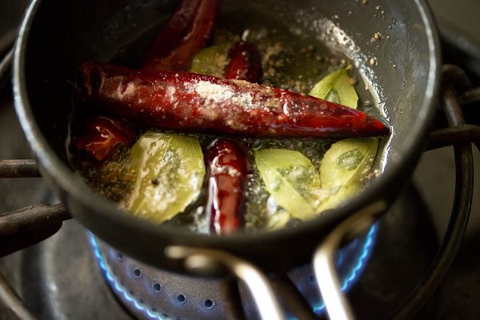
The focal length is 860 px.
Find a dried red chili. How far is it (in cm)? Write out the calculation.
Position in the image: (219, 106)
Edge pixels: (82, 84), (387, 130)
Span in the image = √((387 − 82)² + (130 − 84)²) = 308 px
Actual span ≈ 7.3 cm
Depth = focal length × actual span / span in the image = 860 × 7.3 / 308 = 20.4 cm
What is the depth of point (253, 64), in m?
0.218
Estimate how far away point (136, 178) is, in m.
0.198
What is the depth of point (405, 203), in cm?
23.8
